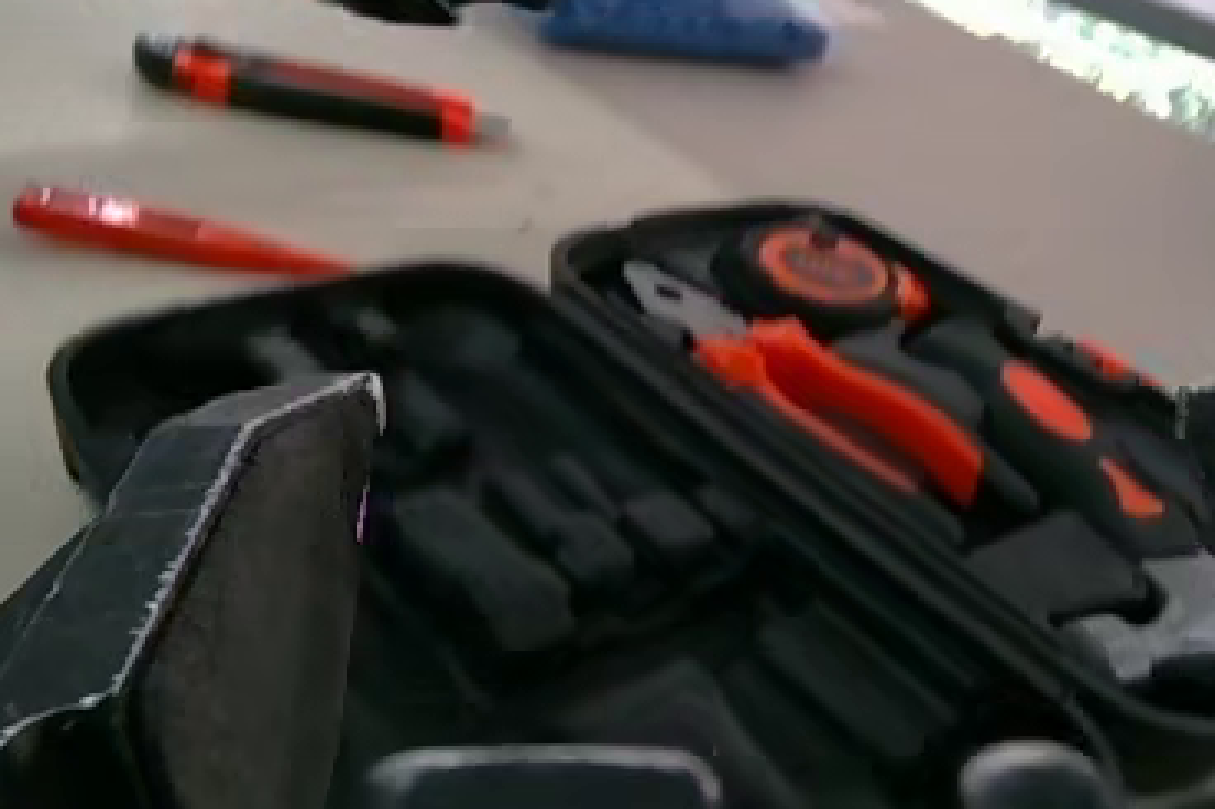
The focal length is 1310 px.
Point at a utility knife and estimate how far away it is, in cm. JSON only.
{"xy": [308, 90], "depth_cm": 52.0}
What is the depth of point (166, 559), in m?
0.07
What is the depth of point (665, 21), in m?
0.68
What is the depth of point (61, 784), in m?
0.06
